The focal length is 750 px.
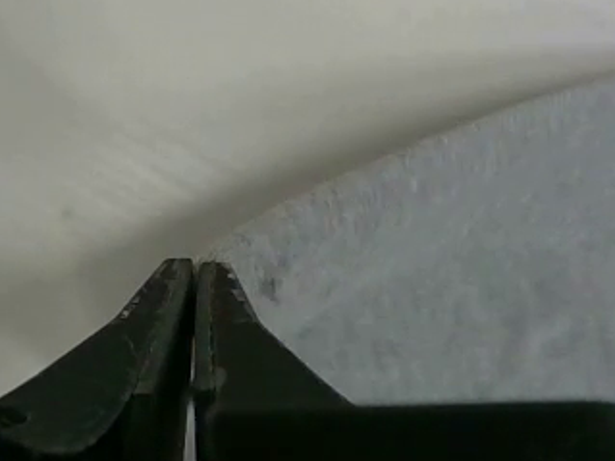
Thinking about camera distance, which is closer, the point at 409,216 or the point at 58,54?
the point at 58,54

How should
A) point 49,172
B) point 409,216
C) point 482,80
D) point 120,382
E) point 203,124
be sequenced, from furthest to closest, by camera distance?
point 482,80
point 409,216
point 203,124
point 49,172
point 120,382

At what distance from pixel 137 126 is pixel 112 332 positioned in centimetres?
11.0

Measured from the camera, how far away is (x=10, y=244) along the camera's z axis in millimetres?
183

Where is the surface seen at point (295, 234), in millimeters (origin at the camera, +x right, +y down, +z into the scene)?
(-4, 1, 211)

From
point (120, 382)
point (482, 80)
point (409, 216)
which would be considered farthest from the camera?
point (482, 80)

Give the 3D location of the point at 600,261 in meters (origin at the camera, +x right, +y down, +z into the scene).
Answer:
(0.103, 0.011, 0.282)

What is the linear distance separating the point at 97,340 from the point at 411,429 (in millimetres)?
72

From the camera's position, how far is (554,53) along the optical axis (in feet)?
0.912

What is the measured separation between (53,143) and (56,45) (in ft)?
0.086

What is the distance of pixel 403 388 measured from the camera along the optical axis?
0.241m

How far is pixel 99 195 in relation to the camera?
19.5 cm

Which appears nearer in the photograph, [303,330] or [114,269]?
[114,269]

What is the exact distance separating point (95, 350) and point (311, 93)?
14.8 cm

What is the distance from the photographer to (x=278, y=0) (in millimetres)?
224

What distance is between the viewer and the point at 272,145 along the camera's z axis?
22.1 cm

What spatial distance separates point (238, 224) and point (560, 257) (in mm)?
123

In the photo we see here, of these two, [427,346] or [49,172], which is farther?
[427,346]

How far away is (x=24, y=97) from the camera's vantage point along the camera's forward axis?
186mm

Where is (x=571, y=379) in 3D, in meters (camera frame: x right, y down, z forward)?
(0.090, 0.051, 0.275)

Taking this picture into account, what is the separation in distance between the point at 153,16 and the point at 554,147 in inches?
5.68

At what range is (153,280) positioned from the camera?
4.94 inches

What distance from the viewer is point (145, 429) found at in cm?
7.1
